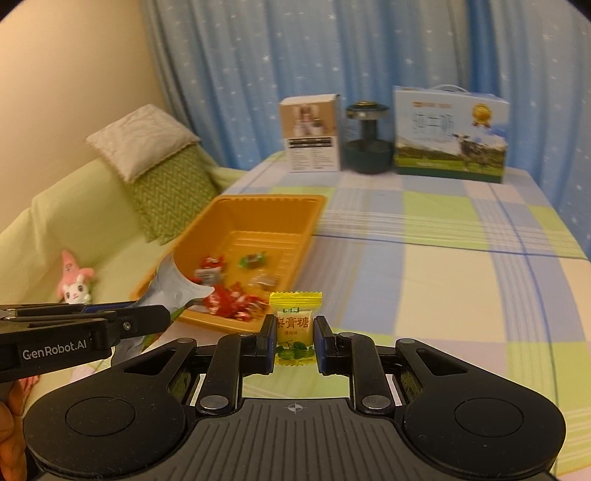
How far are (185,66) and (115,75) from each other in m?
0.424

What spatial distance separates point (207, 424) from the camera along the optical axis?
49 millimetres

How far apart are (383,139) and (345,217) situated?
0.872ft

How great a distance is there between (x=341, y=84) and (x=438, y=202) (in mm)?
585

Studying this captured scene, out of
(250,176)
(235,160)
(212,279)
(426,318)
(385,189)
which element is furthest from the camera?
(235,160)

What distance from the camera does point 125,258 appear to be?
3.677 feet

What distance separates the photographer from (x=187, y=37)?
100.0 centimetres

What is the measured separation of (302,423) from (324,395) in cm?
23.4

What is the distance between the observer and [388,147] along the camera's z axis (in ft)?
1.913

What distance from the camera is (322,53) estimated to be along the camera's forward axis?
763 mm

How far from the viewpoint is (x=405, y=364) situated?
7.7 cm

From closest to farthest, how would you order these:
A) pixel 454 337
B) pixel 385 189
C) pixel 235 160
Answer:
pixel 454 337
pixel 385 189
pixel 235 160

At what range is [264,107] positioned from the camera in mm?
1057

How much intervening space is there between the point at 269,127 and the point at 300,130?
580 mm

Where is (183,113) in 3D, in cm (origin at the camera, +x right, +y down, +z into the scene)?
(-63.2, -80.3, 131.3)

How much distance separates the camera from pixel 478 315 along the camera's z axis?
286 millimetres

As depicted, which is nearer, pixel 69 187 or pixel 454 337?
pixel 454 337

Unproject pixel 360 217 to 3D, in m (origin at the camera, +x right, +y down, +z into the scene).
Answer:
(0.117, -0.069, 0.486)

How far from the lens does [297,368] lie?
28.8 cm

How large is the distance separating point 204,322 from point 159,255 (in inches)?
38.27

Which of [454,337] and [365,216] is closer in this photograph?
[454,337]

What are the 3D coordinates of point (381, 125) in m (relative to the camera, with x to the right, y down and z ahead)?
(0.206, -0.312, 0.590)

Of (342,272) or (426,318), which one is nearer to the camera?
(426,318)
